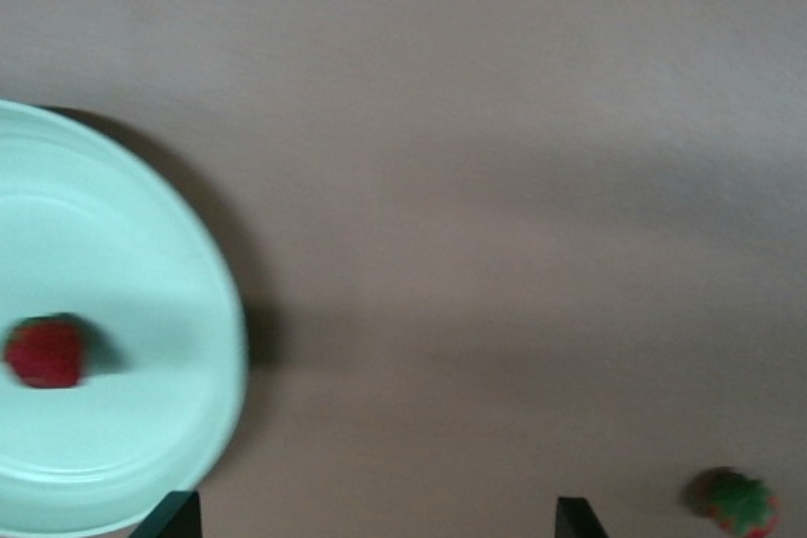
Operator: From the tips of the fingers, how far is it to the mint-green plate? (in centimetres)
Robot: 17 centimetres.
